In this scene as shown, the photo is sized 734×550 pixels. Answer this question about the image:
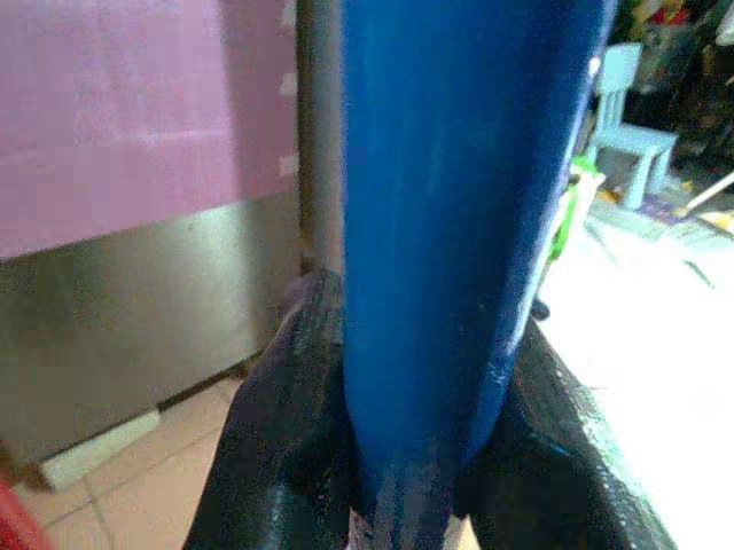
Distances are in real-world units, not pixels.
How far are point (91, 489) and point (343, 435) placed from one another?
983mm

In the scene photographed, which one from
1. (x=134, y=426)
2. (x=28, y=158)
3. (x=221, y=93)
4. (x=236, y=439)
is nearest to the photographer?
(x=236, y=439)

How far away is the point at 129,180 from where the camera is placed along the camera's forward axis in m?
0.664

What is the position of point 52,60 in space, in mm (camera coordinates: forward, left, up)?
(552, 373, 244)

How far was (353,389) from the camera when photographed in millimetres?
60

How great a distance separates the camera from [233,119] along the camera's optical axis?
0.736m

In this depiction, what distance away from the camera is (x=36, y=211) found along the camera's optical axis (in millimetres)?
603

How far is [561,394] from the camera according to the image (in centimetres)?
6.3

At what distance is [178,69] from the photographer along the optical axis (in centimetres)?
64.9

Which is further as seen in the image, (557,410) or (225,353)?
(225,353)

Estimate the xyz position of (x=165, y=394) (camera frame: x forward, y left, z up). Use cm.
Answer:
(88.0, 38.2, -24.2)

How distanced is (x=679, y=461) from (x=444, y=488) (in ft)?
3.760

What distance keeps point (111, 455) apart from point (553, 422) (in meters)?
1.008

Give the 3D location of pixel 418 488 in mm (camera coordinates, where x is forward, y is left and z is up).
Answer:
(63, -7, -30)

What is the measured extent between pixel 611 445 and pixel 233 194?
795 millimetres

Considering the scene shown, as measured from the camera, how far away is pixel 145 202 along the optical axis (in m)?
0.694

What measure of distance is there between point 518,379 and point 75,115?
68.5cm

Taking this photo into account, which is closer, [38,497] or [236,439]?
[236,439]

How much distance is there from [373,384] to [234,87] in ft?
2.453

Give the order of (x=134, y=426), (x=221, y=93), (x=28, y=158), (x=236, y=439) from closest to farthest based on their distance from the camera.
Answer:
(x=236, y=439) → (x=28, y=158) → (x=221, y=93) → (x=134, y=426)

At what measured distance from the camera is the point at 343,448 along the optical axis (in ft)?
0.200

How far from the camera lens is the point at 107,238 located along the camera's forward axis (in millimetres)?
679

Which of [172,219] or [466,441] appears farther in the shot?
[172,219]
